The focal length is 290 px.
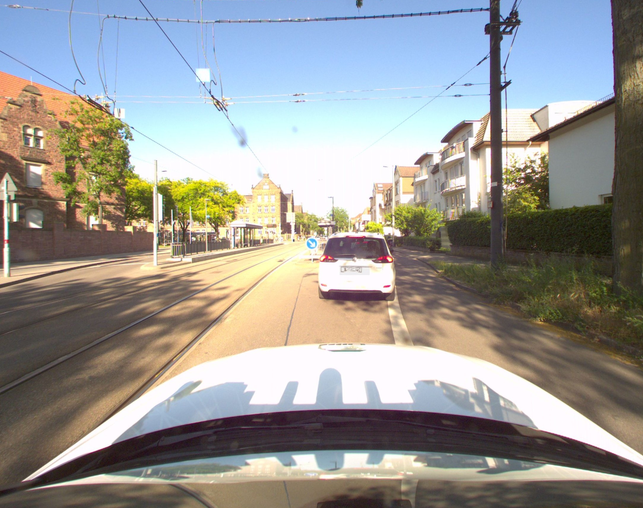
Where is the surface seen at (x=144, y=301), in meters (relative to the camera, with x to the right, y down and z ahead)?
(-4.30, 1.13, 7.42)

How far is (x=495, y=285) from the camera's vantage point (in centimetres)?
676

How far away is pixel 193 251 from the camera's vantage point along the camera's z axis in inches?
911

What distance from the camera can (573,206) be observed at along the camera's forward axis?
9.18 metres

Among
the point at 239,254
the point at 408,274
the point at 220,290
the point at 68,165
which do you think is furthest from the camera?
the point at 68,165

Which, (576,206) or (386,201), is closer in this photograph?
(576,206)

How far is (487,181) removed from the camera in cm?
2234

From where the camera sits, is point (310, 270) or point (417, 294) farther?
point (310, 270)

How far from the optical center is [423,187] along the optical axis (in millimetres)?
35704

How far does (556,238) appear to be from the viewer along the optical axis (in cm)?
971

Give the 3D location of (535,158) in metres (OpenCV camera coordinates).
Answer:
(14.55, -6.37, 18.31)

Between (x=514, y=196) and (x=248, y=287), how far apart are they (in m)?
17.4

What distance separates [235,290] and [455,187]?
23532 millimetres

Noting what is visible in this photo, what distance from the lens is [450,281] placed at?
9.58 metres

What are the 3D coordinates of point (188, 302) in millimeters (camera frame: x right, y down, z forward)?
(-3194, 1133, 7312)

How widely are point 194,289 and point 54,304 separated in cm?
309

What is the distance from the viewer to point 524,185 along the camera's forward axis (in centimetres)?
1672

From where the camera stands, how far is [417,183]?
3741 cm

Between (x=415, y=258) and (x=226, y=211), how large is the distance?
143 ft

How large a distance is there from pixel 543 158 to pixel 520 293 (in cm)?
1745

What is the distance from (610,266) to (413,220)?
2543cm

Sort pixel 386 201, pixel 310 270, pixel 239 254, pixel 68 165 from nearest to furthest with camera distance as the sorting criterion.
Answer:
pixel 310 270 < pixel 239 254 < pixel 68 165 < pixel 386 201
